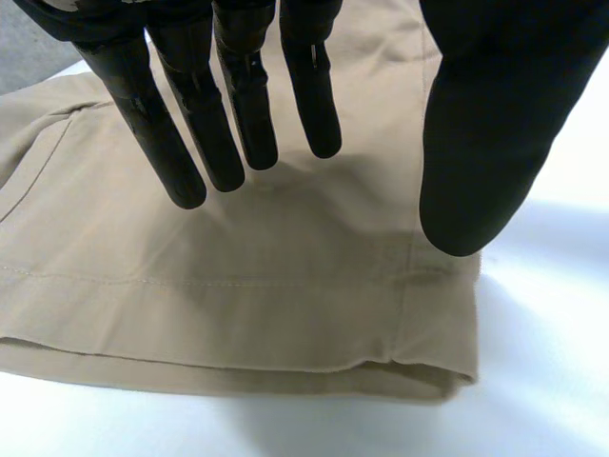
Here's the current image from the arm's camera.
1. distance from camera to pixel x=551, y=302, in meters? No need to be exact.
Approximately 0.24 m
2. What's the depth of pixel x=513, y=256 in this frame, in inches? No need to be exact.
Approximately 10 in
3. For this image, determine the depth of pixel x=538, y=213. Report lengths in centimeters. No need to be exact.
Approximately 28 cm
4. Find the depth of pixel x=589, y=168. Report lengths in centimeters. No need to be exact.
Approximately 29 cm
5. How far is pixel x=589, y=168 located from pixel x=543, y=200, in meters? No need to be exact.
Approximately 0.05 m
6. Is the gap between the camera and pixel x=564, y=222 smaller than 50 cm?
Yes
